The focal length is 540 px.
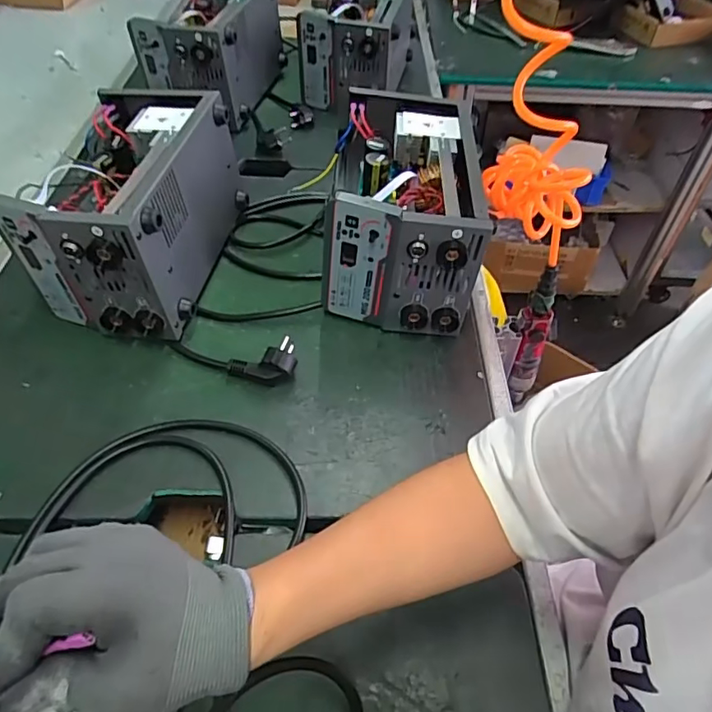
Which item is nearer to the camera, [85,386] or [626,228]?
[85,386]

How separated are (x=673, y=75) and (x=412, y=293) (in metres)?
1.09

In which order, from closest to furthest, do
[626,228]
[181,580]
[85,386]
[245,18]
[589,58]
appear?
[181,580]
[85,386]
[245,18]
[589,58]
[626,228]

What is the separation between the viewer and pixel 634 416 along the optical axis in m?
0.28

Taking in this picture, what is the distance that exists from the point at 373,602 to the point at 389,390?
27.9 centimetres

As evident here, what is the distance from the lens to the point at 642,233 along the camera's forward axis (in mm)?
1732

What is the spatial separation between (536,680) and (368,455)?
23.4 cm

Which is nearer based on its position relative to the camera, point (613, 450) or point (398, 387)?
point (613, 450)

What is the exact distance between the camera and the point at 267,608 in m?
0.30

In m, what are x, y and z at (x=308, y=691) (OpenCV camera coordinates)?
(-0.035, 0.251, 0.406)

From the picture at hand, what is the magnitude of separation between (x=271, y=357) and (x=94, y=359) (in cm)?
20.5

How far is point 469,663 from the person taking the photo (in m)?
0.42

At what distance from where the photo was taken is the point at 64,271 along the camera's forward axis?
570 millimetres

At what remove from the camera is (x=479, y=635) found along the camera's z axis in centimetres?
43.6

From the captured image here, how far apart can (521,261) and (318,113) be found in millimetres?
827

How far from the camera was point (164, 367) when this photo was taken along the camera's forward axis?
1.991 ft

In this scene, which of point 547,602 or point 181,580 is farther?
point 547,602

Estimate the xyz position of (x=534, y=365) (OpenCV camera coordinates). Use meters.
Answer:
(0.239, 0.013, 0.720)

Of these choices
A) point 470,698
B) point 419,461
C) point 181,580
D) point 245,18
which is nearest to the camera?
point 181,580

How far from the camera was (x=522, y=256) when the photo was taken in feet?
5.26

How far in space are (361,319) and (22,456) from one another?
371 millimetres

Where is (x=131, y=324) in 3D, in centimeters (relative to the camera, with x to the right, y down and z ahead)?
(-24.1, -3.4, 59.7)

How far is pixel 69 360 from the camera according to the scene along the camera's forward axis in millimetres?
609
